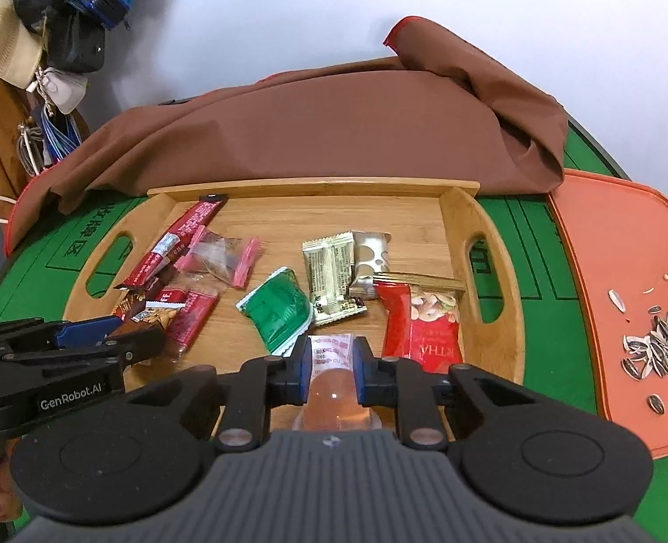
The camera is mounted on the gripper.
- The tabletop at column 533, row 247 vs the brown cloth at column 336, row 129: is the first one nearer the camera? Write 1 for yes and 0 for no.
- 1
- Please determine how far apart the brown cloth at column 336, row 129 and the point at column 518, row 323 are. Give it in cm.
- Somewhere around 28.2 centimetres.
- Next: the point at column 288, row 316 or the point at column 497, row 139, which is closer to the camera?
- The point at column 288, row 316, by the look of it.
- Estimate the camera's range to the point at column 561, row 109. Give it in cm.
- I'd estimate 32.6 centimetres.
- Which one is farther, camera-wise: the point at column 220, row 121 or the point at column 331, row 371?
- The point at column 220, row 121 is further away.
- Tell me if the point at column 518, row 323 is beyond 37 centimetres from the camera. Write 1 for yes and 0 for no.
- 0
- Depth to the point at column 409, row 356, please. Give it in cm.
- Close to 17.4 centimetres.
